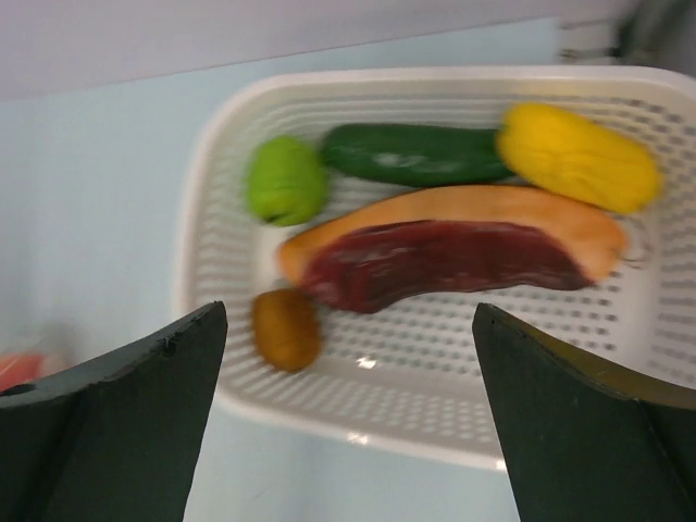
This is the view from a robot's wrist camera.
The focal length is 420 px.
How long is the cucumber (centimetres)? 13.1
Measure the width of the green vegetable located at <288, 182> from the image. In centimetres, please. 6.1
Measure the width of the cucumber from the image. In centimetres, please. 4.5
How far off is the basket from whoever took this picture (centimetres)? 32.6
